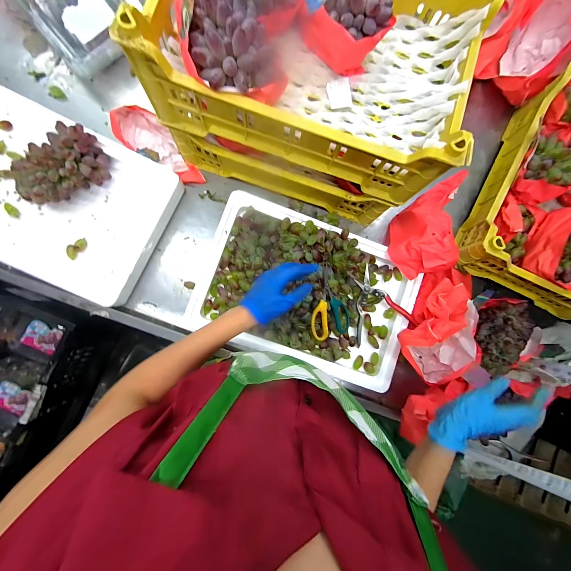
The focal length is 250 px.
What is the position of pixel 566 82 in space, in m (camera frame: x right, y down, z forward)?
(0.555, -0.401, 0.499)

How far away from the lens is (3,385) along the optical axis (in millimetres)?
597

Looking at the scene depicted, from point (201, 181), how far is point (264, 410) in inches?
19.86

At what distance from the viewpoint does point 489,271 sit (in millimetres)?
558

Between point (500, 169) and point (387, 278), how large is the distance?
1.215 ft

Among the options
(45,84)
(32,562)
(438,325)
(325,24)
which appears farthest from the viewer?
(45,84)

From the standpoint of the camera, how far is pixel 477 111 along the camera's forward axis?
61.1cm

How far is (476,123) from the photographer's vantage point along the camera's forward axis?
0.617 meters

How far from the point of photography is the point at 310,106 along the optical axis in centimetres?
41.0

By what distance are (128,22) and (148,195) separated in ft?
0.903

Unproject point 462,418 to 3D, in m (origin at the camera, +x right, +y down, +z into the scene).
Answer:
(0.253, 0.190, 0.361)

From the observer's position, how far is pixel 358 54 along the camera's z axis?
37.6cm

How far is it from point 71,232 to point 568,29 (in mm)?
1089

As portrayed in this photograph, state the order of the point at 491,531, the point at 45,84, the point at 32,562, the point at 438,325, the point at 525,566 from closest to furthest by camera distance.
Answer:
the point at 32,562
the point at 438,325
the point at 45,84
the point at 525,566
the point at 491,531

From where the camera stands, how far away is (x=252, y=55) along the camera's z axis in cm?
31.9

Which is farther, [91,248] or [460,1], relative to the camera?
[91,248]

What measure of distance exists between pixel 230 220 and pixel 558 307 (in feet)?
2.376

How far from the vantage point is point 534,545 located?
36.85 inches

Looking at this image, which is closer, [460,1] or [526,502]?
[460,1]

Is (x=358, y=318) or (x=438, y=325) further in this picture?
(x=358, y=318)

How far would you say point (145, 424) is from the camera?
7.16 inches

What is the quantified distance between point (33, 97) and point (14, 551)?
0.785 metres

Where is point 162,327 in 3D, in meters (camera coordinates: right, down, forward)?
(-0.263, 0.090, 0.539)
